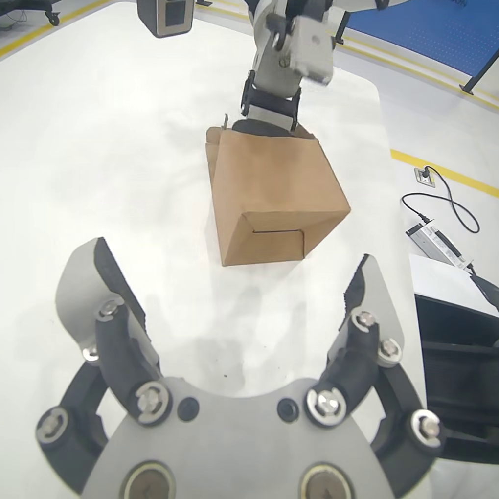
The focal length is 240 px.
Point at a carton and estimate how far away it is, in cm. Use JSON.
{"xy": [274, 188], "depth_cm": 16.1}
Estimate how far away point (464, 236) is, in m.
1.16
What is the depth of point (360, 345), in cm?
7.5
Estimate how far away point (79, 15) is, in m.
1.75
